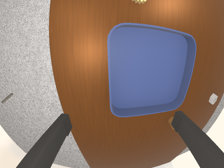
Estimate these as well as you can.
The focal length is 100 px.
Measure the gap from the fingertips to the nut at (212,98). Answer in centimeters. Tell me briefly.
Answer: About 31.9cm from the nut at (212,98).
